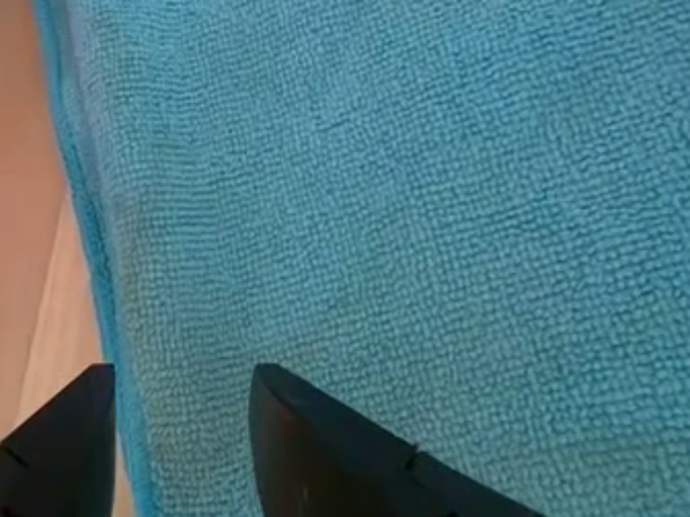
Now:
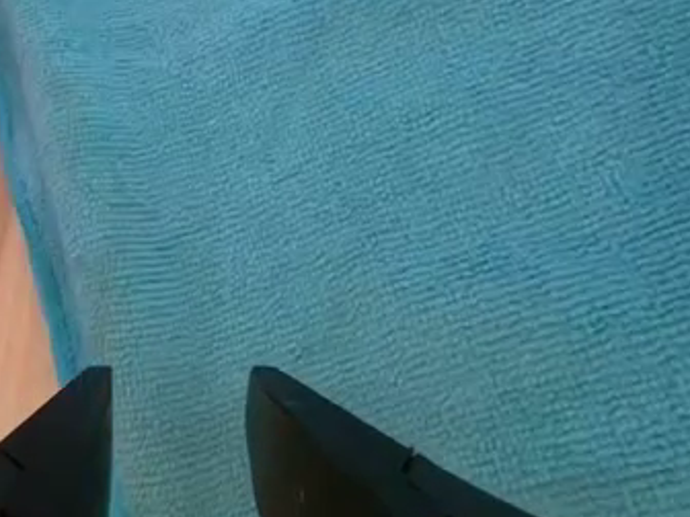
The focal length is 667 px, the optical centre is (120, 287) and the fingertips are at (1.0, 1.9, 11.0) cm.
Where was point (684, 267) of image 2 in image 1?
out of view
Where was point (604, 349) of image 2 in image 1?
[651, 311]
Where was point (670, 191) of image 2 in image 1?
out of view
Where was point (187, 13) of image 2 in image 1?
out of view
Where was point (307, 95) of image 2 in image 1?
[359, 40]
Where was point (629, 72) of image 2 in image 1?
out of view
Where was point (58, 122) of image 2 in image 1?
[103, 60]
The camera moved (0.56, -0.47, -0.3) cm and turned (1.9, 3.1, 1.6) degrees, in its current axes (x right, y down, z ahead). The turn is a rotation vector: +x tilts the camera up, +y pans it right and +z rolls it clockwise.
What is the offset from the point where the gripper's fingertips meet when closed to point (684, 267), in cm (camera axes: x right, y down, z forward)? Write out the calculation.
In image 1: out of view, so can't triangulate
Depth by eye: about 12.7 cm
Right of the camera: about 10.9 cm
Down from the camera: about -0.4 cm
Offset = (right, down, depth) - fingertips = (10.9, -0.4, 12.7) - (1.0, 1.9, 11.0) = (9.9, -2.3, 1.7) cm
Would closing now pinch that exact spot? no
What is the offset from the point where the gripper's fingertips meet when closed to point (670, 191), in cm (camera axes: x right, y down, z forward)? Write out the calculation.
In image 1: out of view, so can't triangulate
Depth by eye: about 13.1 cm
Right of the camera: about 11.0 cm
Down from the camera: about -1.9 cm
Offset = (right, down, depth) - fingertips = (11.0, -1.9, 13.1) - (1.0, 1.9, 11.0) = (10.0, -3.8, 2.1) cm
Would closing now pinch that exact spot? no
